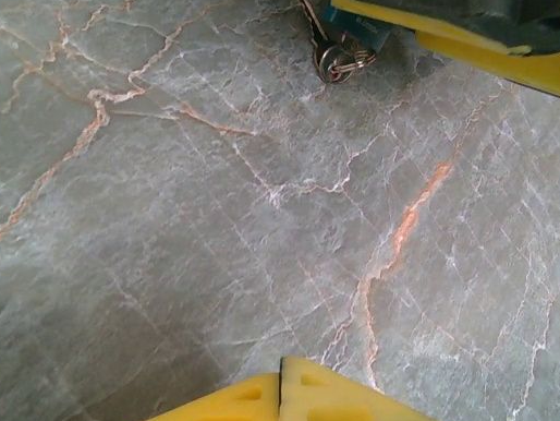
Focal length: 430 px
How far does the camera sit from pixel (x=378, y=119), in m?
0.163 m

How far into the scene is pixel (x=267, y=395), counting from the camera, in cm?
7.6 cm

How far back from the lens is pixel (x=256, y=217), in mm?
123 mm

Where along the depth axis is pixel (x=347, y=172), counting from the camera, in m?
0.146 m

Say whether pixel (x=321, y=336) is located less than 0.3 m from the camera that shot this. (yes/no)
Yes

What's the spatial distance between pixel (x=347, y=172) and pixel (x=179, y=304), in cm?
7.3 cm

